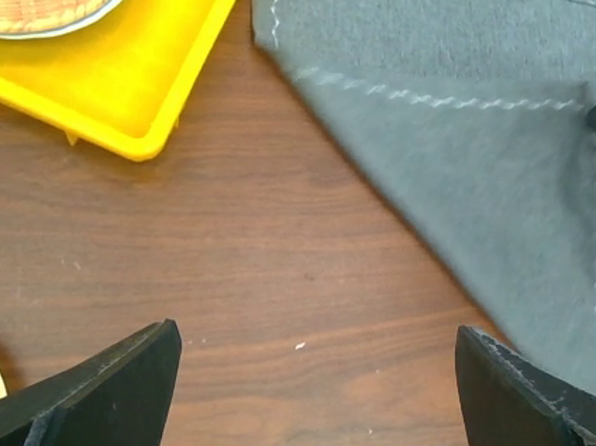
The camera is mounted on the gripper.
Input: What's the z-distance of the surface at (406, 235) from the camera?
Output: 47.0 centimeters.
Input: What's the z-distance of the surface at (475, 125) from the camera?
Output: 50.4 centimeters.
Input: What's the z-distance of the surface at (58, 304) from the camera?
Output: 39.8 centimeters.
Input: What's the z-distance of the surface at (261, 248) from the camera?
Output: 43.9 centimeters.
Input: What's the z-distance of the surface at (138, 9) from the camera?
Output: 45.8 centimeters.
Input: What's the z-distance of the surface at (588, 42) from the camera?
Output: 56.1 centimeters.
